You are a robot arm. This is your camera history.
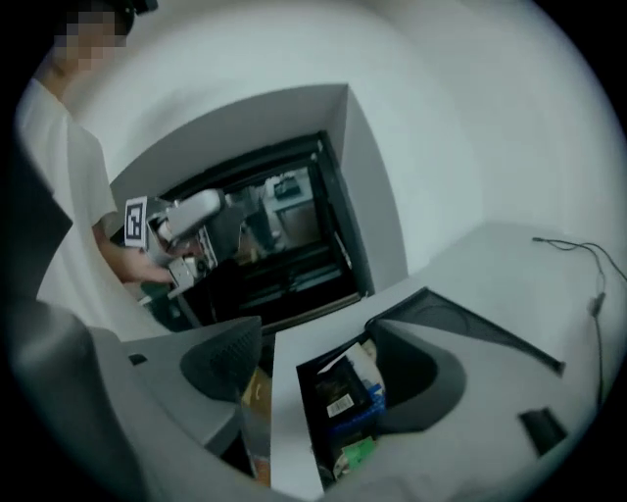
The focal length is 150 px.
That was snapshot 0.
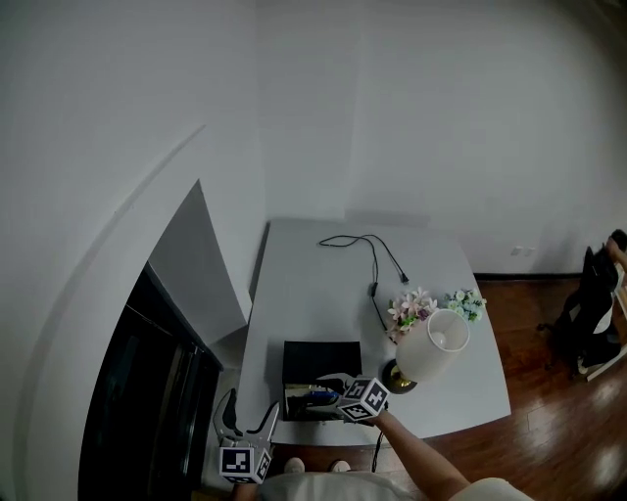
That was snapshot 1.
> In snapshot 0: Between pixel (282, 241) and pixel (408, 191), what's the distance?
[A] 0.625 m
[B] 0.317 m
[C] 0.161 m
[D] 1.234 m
[D] 1.234 m
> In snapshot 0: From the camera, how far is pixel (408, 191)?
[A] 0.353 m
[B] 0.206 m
[A] 0.353 m
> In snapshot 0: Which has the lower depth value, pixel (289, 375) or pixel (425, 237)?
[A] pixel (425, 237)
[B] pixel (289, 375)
[B] pixel (289, 375)
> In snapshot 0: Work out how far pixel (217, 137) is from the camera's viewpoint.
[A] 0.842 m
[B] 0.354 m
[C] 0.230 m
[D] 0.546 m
[B] 0.354 m
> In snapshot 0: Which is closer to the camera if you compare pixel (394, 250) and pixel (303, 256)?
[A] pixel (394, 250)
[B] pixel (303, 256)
[A] pixel (394, 250)
